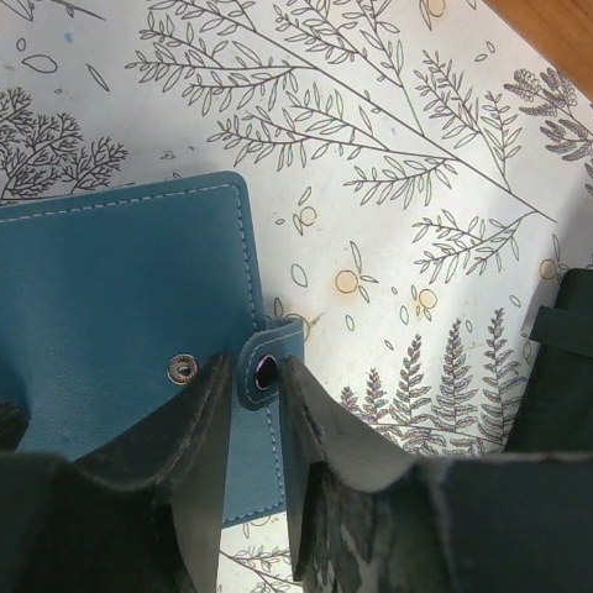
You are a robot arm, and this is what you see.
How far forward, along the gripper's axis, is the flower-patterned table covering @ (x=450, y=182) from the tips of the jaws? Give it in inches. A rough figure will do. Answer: 3 inches along the approach axis.
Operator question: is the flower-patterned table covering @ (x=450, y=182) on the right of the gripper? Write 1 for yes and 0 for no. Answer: 1
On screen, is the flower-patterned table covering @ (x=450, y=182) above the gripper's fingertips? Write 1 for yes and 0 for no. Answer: 1.
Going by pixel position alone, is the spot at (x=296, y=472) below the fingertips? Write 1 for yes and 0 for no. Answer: 1.
